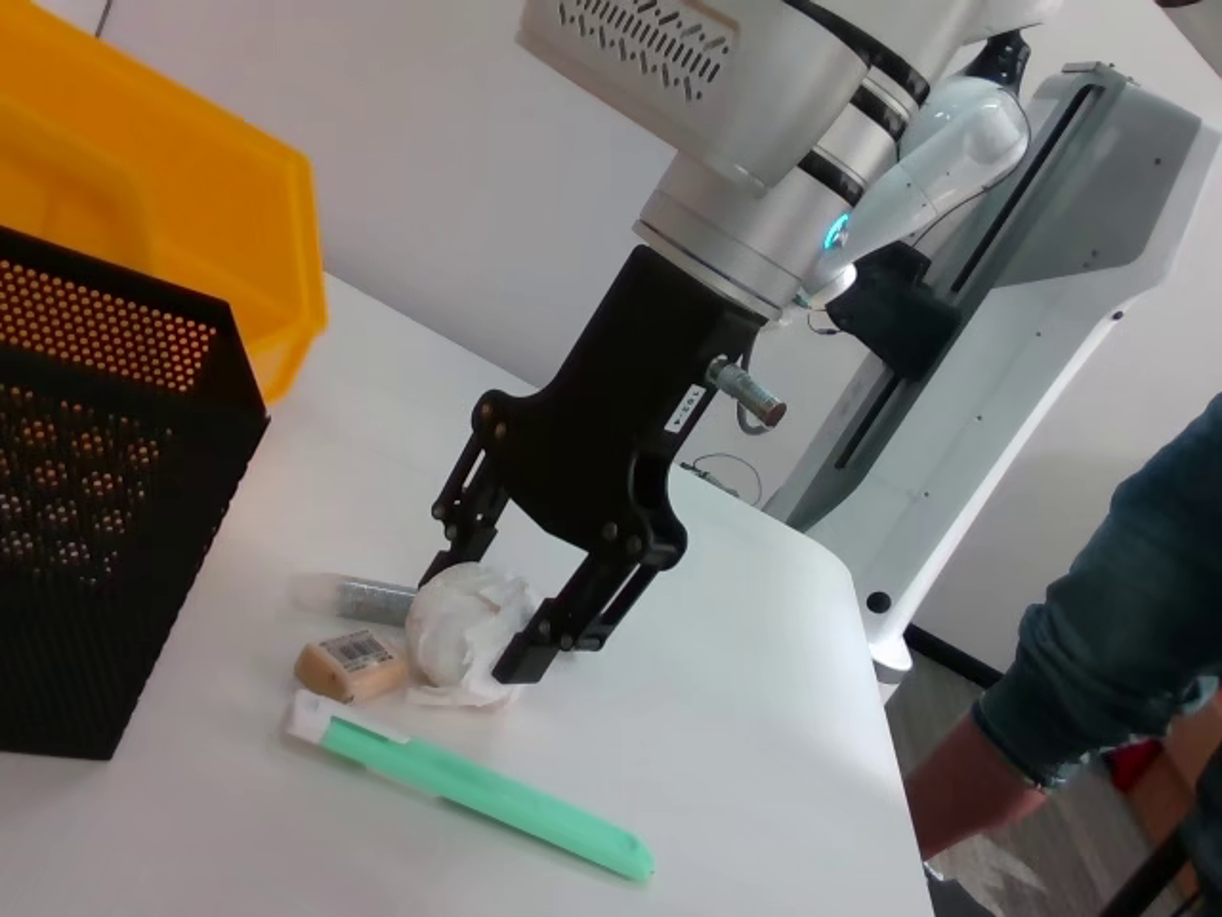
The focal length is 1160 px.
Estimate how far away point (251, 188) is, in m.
0.478
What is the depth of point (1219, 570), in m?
1.276
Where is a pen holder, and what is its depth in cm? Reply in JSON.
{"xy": [134, 415], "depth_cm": 26.3}
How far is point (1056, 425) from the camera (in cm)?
273.6
